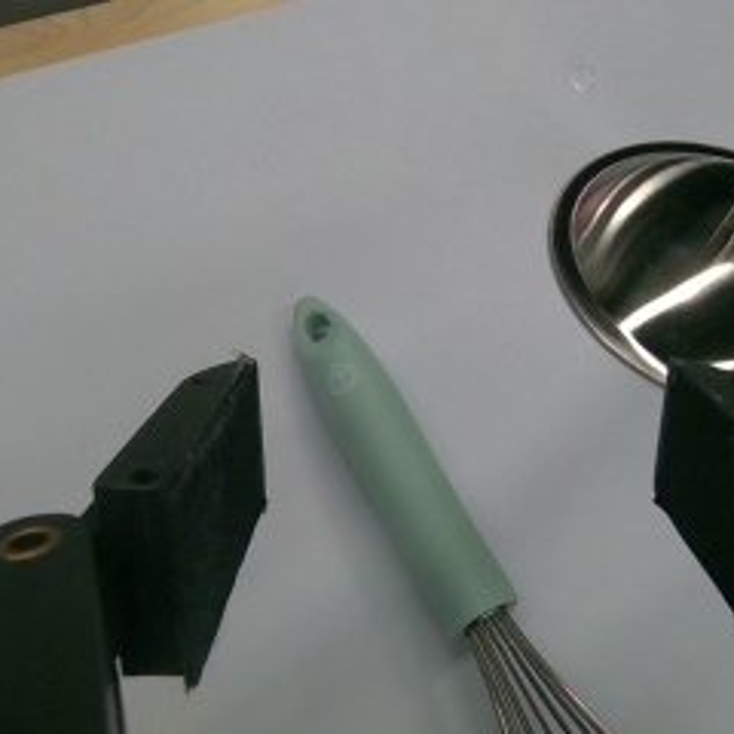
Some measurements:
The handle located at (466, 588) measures 0.023 m across.
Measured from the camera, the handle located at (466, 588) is 0.173 m away.
